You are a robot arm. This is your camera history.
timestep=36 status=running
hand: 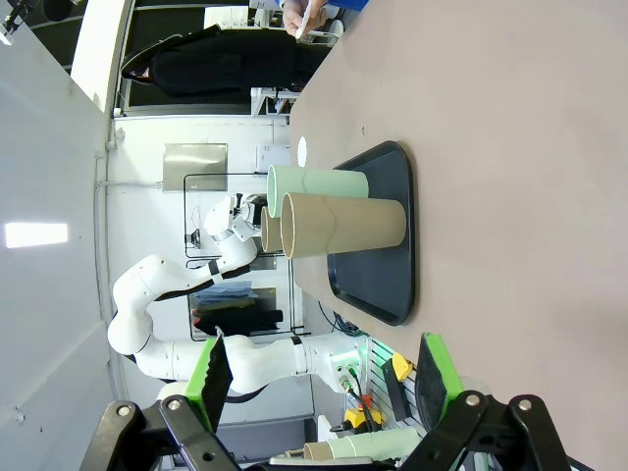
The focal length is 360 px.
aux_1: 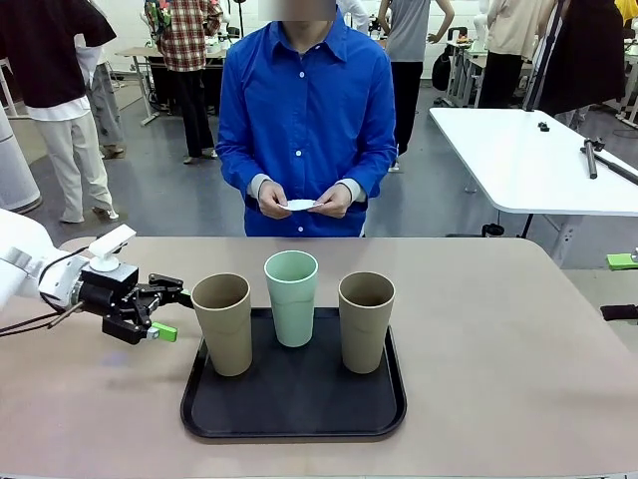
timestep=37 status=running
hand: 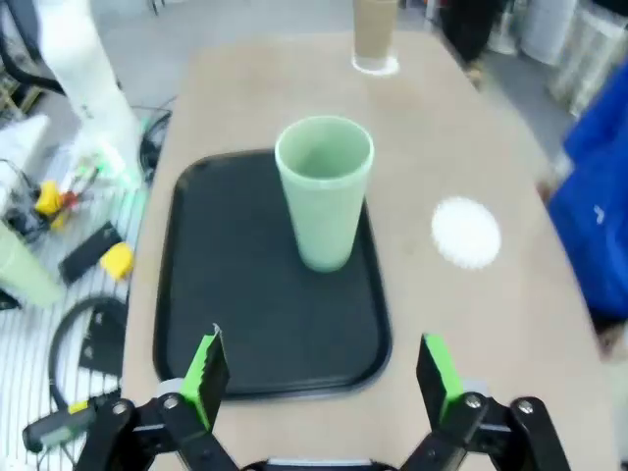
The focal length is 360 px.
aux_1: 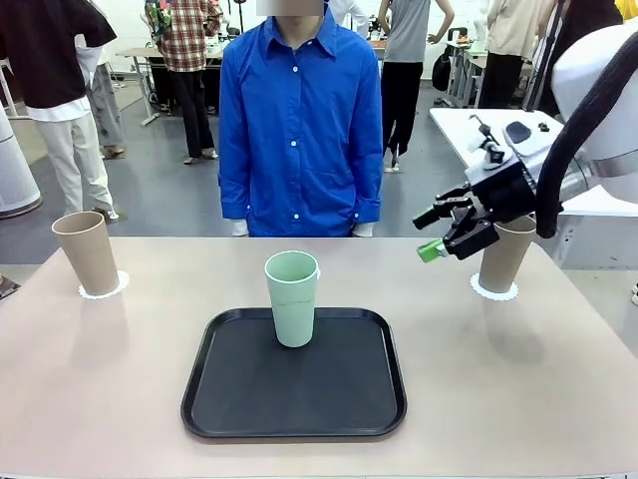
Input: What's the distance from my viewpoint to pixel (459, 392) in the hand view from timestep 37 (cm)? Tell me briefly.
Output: Approximately 9.5 cm.
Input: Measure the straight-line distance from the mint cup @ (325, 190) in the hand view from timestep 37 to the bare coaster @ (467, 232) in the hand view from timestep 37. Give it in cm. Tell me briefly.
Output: Somewhere around 25.3 cm.
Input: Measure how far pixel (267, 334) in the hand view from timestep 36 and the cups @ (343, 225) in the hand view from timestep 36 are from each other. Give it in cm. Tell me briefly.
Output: Roughly 400.8 cm.
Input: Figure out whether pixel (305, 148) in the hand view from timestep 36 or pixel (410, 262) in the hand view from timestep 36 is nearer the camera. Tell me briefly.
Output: Closer: pixel (410, 262) in the hand view from timestep 36
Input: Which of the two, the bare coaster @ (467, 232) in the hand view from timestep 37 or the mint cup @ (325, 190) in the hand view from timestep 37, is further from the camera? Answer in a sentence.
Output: I think the bare coaster.
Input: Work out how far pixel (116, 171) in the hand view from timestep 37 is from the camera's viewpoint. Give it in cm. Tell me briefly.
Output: 68.4 cm, roughly.
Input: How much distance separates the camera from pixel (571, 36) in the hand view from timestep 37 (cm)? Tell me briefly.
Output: Maybe 186.1 cm.
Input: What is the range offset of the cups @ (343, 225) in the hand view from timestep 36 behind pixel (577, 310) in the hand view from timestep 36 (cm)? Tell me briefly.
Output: About 21.6 cm further away.
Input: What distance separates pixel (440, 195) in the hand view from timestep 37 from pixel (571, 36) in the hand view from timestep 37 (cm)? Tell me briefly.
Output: Estimated: 271.9 cm.
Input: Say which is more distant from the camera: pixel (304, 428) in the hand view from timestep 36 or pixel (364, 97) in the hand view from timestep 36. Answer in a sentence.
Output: Pixel (304, 428) in the hand view from timestep 36 is further.
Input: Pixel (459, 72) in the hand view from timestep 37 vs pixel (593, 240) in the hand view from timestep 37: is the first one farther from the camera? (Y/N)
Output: Y
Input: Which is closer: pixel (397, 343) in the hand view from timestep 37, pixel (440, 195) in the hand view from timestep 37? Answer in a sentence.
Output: It's pixel (397, 343) in the hand view from timestep 37.
